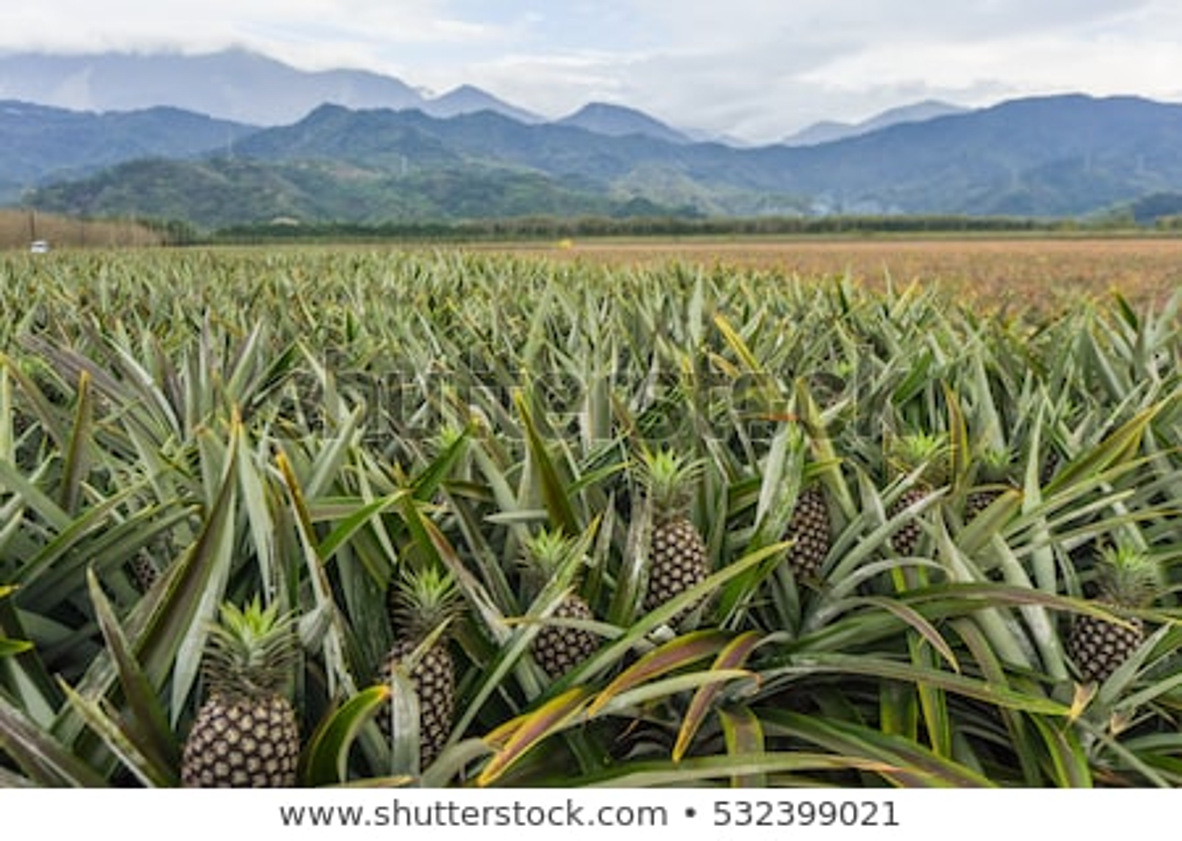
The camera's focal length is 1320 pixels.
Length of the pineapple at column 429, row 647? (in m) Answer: It comes to about 0.25m.
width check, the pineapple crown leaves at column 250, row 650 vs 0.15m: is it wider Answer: no
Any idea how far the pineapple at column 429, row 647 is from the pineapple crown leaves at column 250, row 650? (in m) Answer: Approximately 0.25m.
